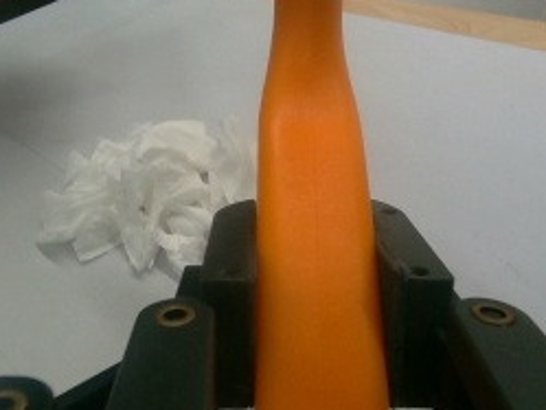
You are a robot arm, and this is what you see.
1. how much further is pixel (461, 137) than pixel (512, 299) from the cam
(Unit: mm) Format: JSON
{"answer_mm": 90}
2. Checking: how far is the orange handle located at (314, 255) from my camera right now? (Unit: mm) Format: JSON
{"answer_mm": 85}
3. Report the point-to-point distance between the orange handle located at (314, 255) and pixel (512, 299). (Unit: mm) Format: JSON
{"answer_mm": 158}
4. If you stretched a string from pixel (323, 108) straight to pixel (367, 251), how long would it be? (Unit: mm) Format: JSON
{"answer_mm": 35}
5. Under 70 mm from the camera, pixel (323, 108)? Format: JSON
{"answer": false}
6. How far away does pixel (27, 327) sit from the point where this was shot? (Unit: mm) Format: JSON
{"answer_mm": 223}
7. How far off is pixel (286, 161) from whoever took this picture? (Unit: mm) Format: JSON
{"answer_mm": 96}
